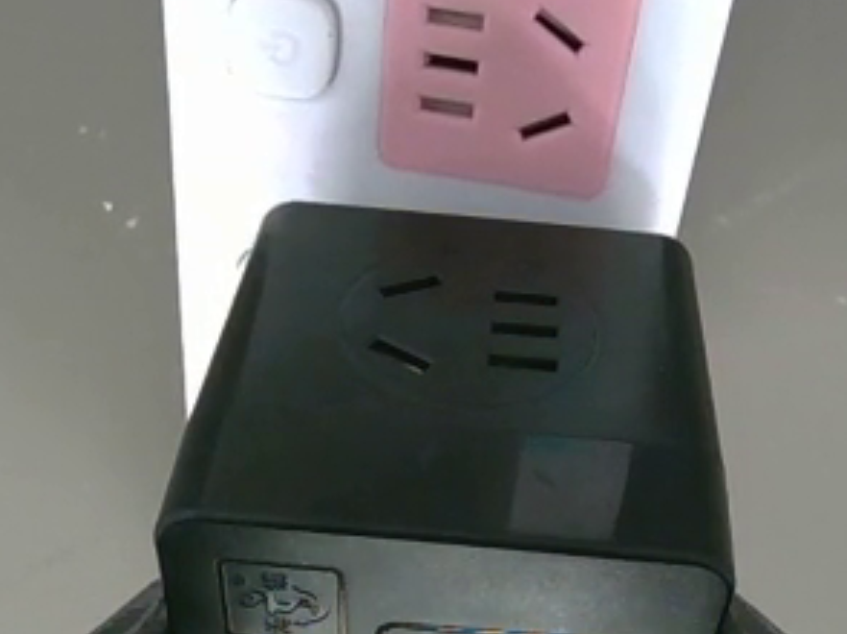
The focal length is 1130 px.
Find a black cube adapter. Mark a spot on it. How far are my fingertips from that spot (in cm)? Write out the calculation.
Where the fingertips would meet: pixel (446, 595), depth ≈ 14.9 cm
Black cube adapter: pixel (447, 531), depth ≈ 11.0 cm
Ahead = object depth - fingertip depth = 11.0 - 14.9 = -3.9 cm
Right of the fingertips ≈ 0.1 cm
Down from the fingertips ≈ -1.1 cm
Straight-line distance = sqrt(ahead^2 + right^2 + down^2) = sqrt((-3.9)^2 + 0.1^2 + (-1.1)^2) = 4.1 cm
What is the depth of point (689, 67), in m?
0.15
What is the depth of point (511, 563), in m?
0.11
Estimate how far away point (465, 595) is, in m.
0.12
